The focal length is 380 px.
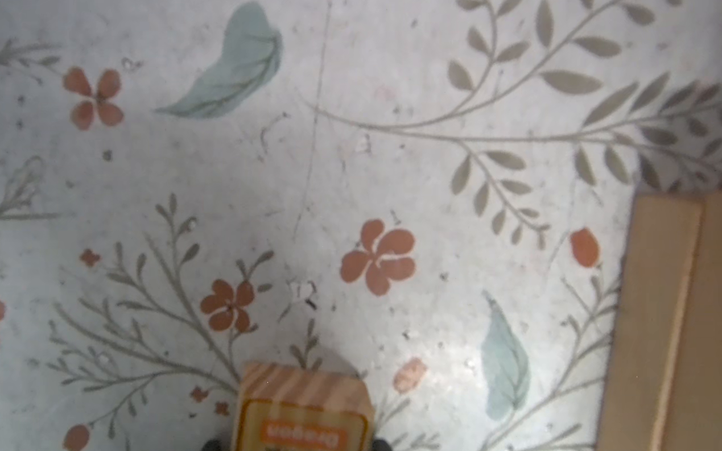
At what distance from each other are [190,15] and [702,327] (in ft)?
0.379

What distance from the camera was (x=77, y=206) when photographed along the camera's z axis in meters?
0.074

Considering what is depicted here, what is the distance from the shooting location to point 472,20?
85 millimetres

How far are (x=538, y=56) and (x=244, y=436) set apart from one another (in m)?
0.096

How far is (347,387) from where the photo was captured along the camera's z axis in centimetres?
8.7

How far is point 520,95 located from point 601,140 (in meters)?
0.021

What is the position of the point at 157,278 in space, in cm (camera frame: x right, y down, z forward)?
(-4.6, 1.1, 8.0)

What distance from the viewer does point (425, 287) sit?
9.3cm

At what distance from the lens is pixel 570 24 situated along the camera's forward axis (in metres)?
0.090

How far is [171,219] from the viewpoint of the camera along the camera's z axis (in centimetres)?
7.8

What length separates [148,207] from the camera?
0.253ft

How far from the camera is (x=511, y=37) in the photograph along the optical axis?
0.288 feet

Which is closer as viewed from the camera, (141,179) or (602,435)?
(141,179)

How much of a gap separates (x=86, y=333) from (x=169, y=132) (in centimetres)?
4.8

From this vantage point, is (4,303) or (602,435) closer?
(4,303)

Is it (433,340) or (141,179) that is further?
(433,340)

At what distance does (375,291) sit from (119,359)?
62 mm

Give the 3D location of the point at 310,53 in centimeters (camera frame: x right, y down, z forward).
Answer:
(-1.1, -3.3, 7.9)

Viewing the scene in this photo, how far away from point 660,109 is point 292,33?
0.266 feet

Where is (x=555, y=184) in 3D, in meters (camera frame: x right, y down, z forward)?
(0.042, -0.008, 0.095)

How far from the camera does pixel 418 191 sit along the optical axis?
0.292 feet
